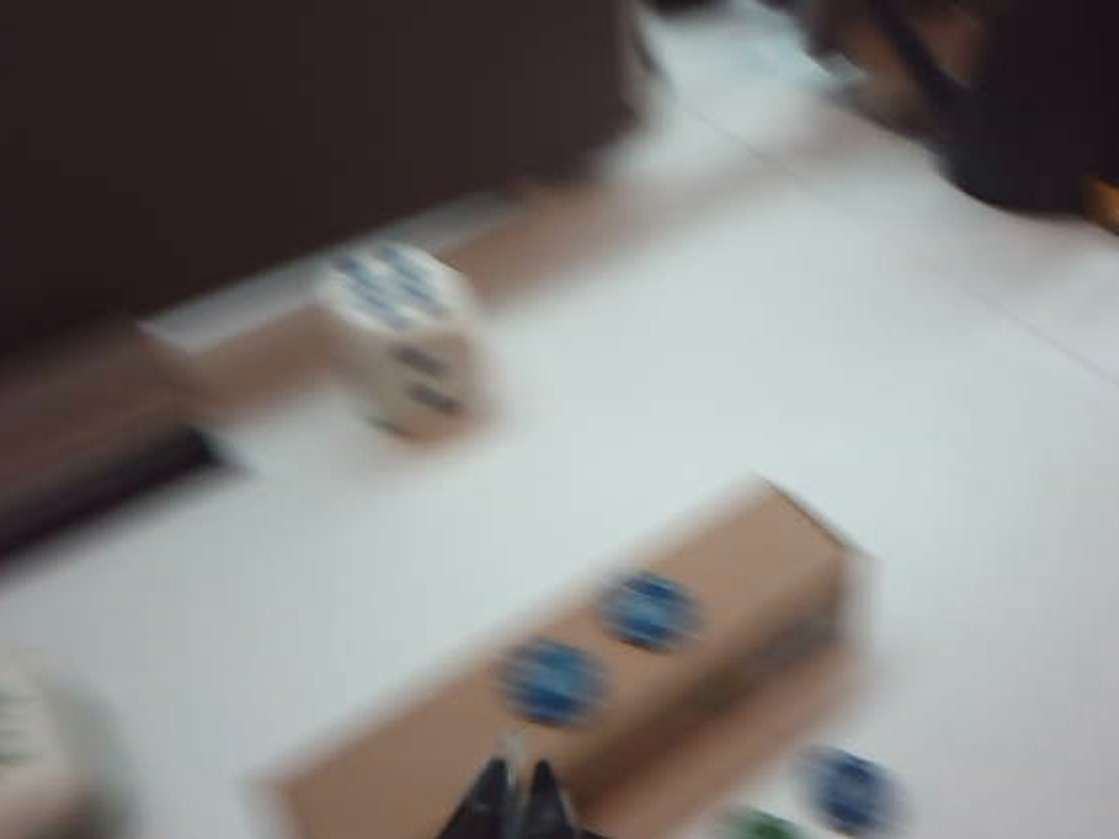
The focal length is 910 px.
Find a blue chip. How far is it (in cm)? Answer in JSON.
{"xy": [553, 683], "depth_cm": 40.3}
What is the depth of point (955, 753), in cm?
44.0
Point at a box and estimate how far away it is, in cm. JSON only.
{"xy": [691, 713], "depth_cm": 41.1}
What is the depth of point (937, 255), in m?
0.72
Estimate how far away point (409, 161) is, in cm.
67.5
